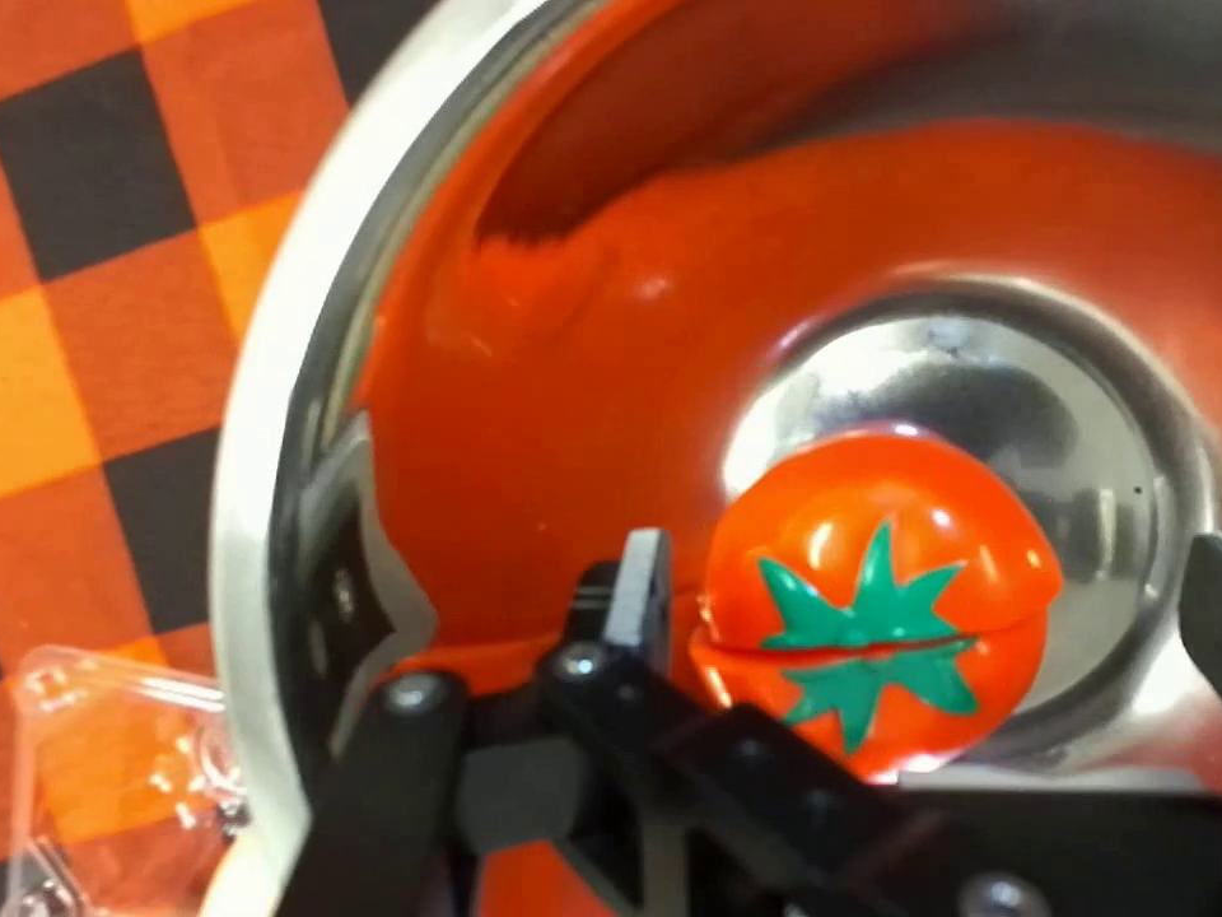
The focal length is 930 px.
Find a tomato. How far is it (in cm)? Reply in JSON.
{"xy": [884, 577], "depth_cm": 14.1}
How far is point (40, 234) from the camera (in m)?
0.204
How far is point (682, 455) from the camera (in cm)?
18.1
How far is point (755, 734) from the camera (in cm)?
9.5
